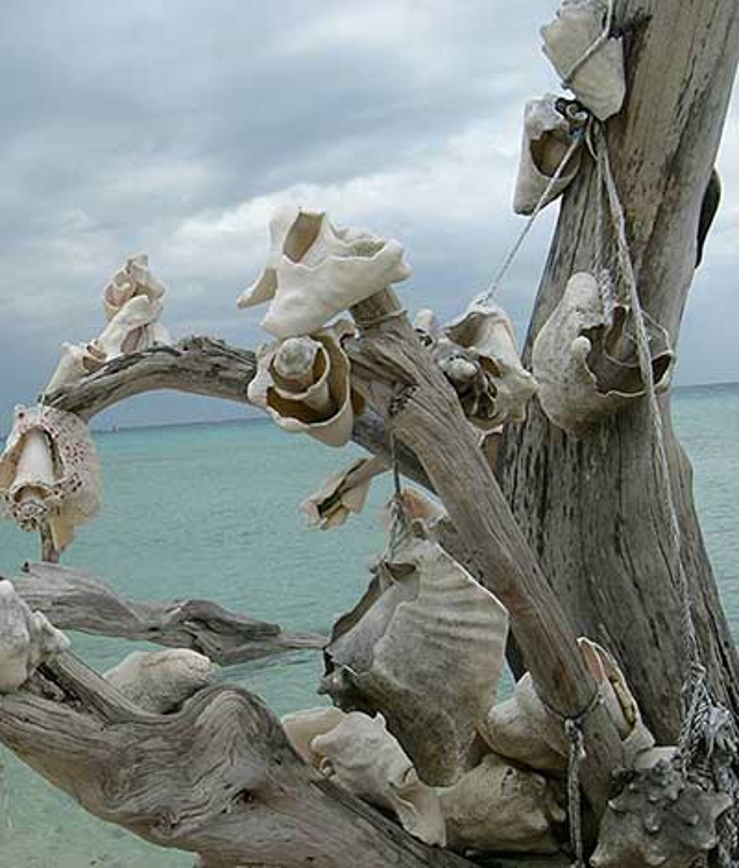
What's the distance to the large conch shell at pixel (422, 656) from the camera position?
about 157 cm
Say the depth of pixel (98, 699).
about 160 cm
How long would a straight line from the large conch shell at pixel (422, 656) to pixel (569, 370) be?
about 36 cm
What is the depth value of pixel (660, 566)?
about 190 cm
